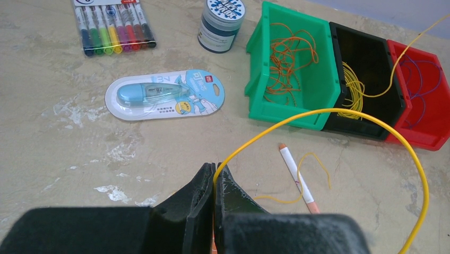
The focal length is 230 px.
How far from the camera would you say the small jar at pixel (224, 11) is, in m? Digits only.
0.333
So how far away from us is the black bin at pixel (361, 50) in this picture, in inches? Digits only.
16.6
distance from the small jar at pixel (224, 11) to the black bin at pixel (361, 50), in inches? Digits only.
10.7
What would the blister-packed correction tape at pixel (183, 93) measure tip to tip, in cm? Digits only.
16.8
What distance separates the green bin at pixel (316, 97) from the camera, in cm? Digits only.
36.1
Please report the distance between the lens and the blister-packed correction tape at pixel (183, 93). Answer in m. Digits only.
0.334
